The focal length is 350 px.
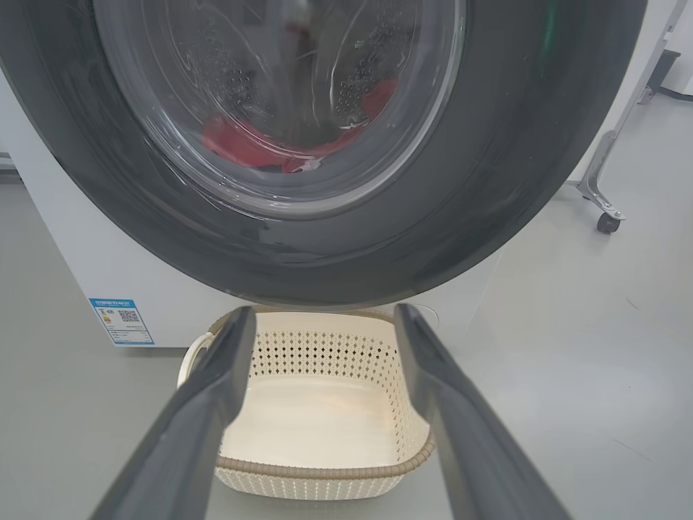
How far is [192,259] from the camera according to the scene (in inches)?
14.69

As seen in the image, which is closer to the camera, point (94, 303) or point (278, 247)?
point (278, 247)

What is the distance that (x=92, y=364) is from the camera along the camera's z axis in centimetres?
52.7

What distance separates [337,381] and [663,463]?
0.48 m

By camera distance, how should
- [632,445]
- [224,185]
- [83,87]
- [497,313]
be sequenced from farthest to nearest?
[497,313]
[632,445]
[224,185]
[83,87]

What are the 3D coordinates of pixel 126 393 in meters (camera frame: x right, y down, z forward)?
(-0.331, 0.202, 0.497)

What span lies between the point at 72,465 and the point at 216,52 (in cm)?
53.0

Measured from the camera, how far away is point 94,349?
1.800ft

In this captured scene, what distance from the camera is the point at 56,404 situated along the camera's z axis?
0.47 m

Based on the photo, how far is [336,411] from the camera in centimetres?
51.0

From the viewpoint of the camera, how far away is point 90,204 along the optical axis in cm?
38.0

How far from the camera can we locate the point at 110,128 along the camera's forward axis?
0.32 m

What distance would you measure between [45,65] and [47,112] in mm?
39

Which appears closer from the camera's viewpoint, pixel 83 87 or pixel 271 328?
pixel 83 87

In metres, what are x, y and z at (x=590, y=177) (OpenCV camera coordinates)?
(0.711, -0.240, 1.071)

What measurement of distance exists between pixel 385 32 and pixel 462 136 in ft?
0.40

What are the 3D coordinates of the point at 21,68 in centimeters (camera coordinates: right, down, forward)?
(-27.4, -16.4, 27.4)

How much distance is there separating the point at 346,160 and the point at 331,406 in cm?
35.0

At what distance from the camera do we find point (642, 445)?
0.52 meters

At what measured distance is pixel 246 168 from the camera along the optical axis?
1.299ft

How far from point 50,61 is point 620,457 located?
815mm

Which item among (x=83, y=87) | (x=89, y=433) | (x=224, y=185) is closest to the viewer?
(x=83, y=87)

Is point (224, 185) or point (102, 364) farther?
point (102, 364)
